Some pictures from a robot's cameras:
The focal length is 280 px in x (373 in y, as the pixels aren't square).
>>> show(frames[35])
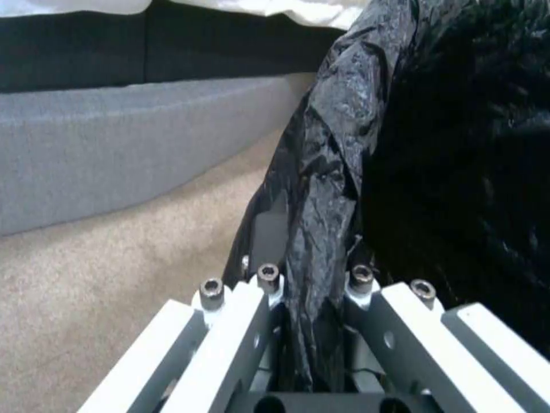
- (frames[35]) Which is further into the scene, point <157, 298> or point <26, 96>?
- Point <157, 298> lies farther out.
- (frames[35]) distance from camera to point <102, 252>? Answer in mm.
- That's 463 mm.
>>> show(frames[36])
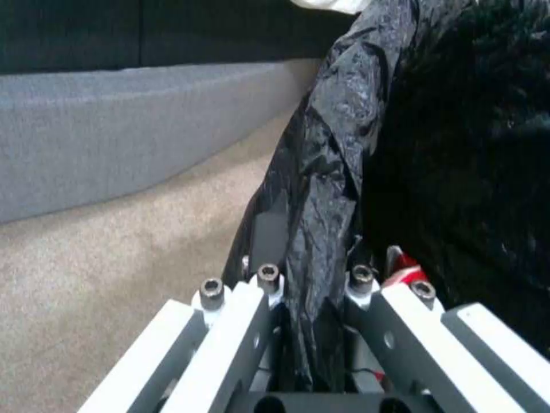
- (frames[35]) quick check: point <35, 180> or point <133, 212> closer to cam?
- Looks like point <35, 180>.
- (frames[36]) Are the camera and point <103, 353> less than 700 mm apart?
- yes
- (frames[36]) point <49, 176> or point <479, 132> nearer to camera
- Going with point <479, 132>.
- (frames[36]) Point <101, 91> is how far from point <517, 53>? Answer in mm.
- Looks like 441 mm.
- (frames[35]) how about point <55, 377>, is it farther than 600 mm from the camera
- no
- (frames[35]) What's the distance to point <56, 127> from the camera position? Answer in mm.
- It's roughly 351 mm from the lens.
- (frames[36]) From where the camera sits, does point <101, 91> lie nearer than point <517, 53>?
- no
